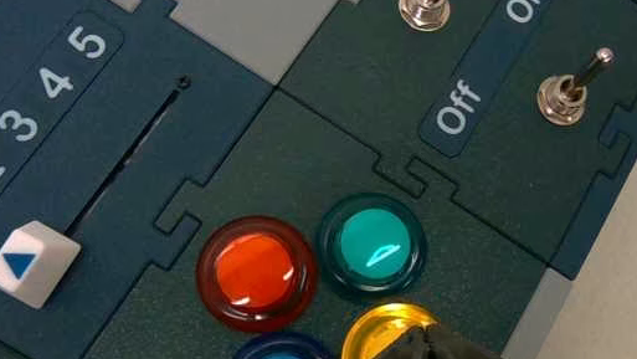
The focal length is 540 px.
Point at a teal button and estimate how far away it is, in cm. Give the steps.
Location: (370, 241)
Edges: (317, 244), (425, 244)
Size in the image = 425 − 317 = 108 px
Real size ≈ 3.1 cm
Distance from the camera = focal length × real size ÷ size in the image = 540 × 3.1 ÷ 108 = 15.5 cm
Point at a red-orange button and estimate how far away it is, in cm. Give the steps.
Location: (256, 272)
Edges: (195, 273), (317, 273)
Size in the image = 317 − 195 = 122 px
Real size ≈ 3.3 cm
Distance from the camera = focal length × real size ÷ size in the image = 540 × 3.3 ÷ 122 = 14.6 cm
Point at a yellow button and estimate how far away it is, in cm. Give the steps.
Location: (375, 333)
Edges: (341, 358), (419, 306)
Size in the image = √((419 − 341)² + (358 − 306)²) = 94 px
Real size ≈ 2.7 cm
Distance from the camera = focal length × real size ÷ size in the image = 540 × 2.7 ÷ 94 = 15.5 cm
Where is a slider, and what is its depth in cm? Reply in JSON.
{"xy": [30, 265], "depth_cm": 12.9}
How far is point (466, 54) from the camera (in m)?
0.17
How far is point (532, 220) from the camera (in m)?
0.17
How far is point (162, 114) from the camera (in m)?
0.15
